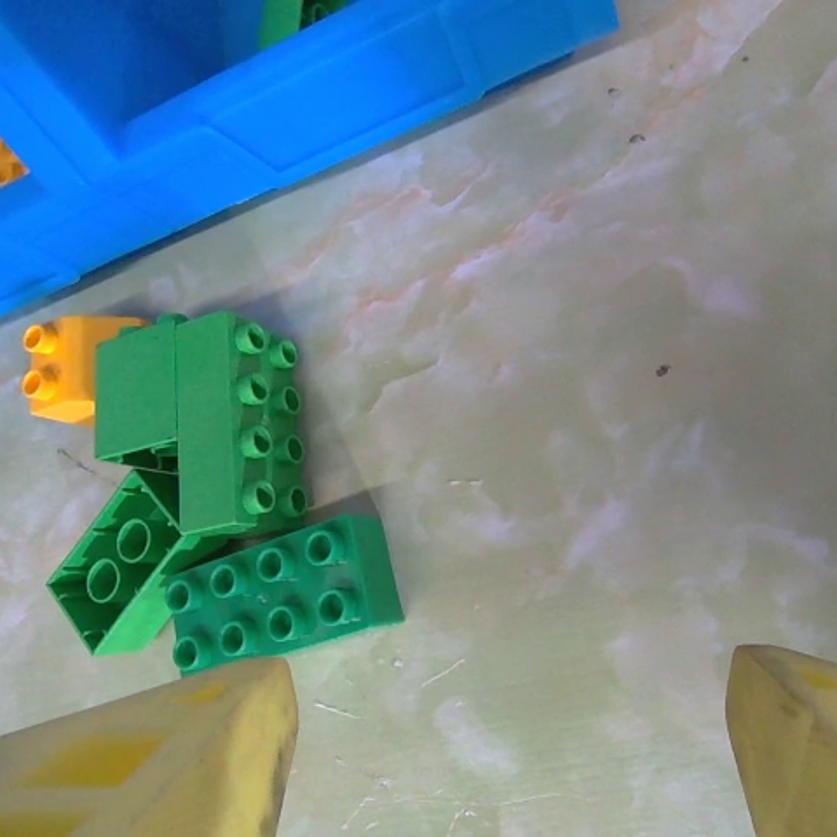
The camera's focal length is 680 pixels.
Scanning the camera image from right to left, does the green brick near <316, 585> show up later than the gripper? yes
A mislabeled point sits on the green brick near <316, 585> although it was supposed to mark the yellow-orange lego near <58, 384>. Is the mistake an offset to the left or right? right
